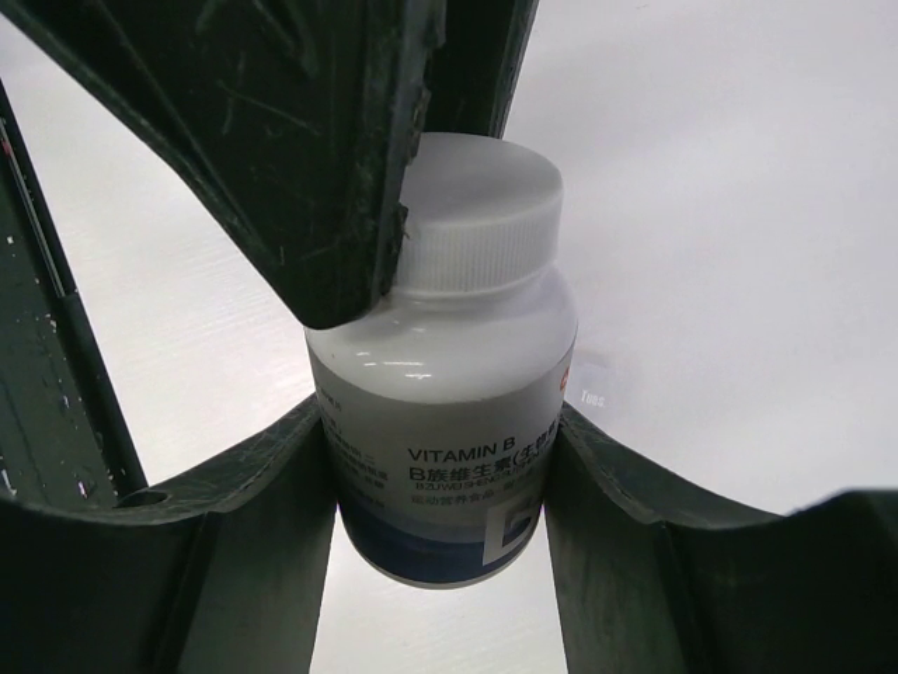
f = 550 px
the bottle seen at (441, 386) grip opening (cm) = 4.7
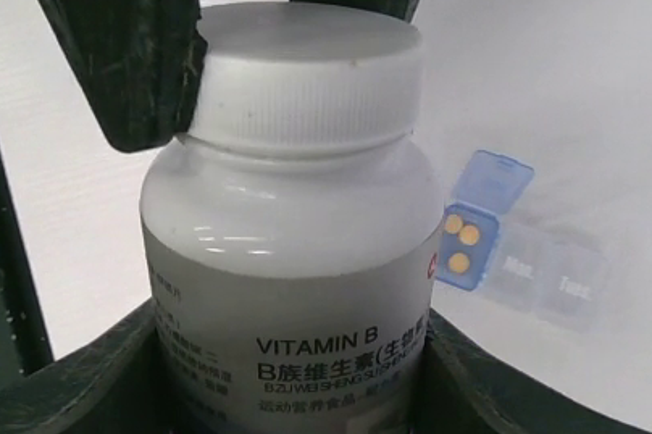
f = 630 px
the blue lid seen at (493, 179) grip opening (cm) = 2.9
